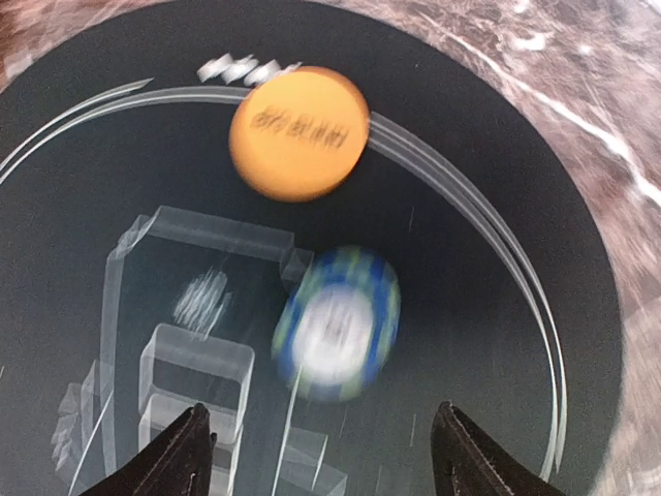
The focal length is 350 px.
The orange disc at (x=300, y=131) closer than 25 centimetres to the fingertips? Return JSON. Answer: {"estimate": true}
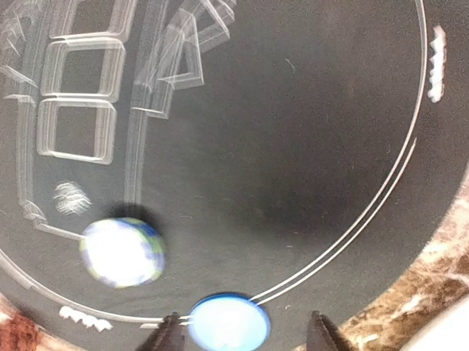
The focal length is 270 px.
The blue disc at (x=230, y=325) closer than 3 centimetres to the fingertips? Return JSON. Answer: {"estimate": false}
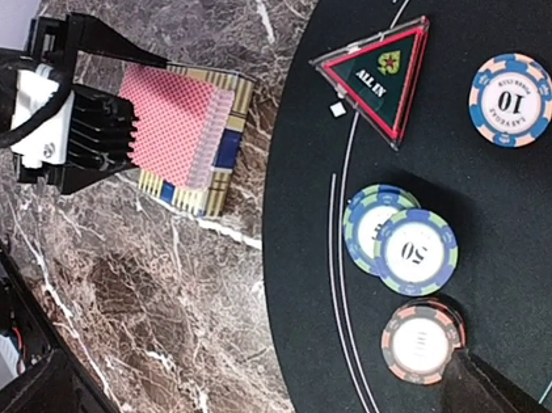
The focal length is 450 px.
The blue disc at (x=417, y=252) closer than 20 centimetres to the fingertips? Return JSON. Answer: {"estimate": true}
